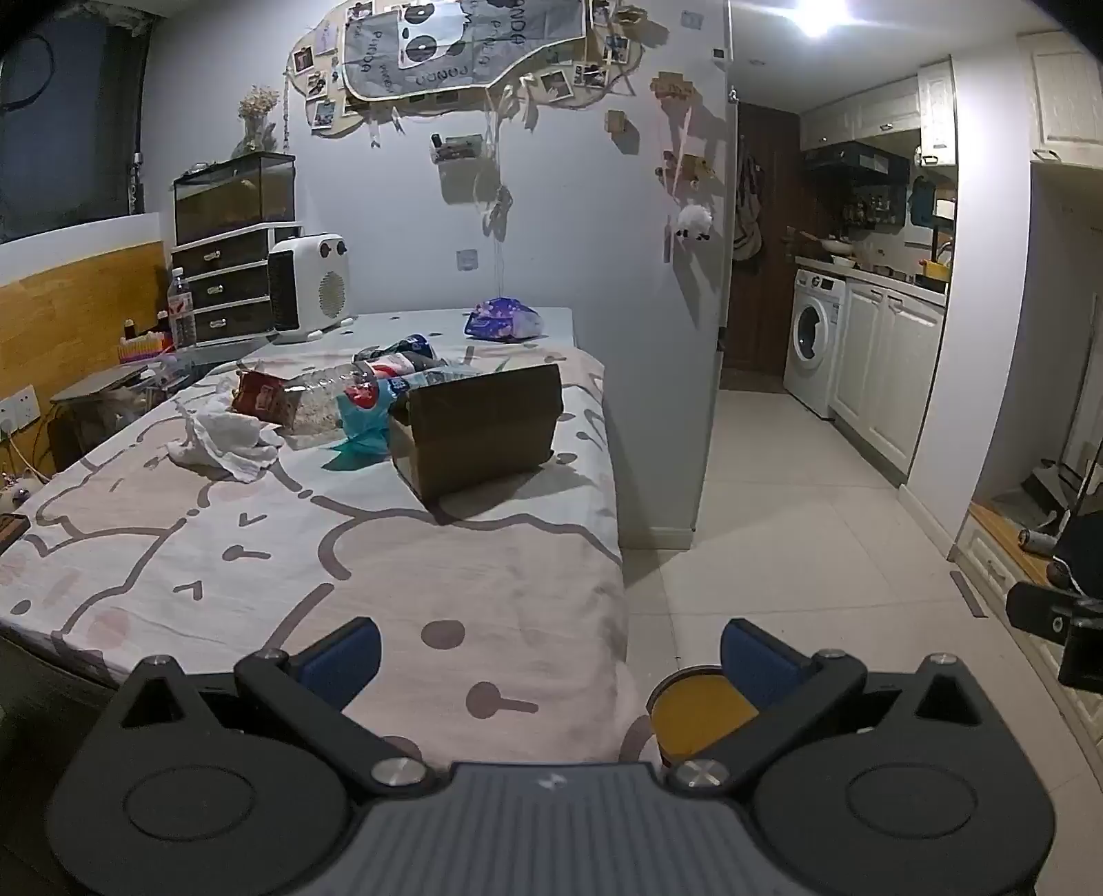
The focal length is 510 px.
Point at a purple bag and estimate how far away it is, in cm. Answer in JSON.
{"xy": [501, 318], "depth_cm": 89.2}
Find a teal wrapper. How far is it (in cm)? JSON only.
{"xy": [362, 421], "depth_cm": 44.8}
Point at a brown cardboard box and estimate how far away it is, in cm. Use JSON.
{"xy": [474, 428], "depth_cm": 39.4}
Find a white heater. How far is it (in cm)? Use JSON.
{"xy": [307, 284], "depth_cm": 95.4}
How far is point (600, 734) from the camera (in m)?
0.219
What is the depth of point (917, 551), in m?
1.573
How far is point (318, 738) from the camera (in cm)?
6.6
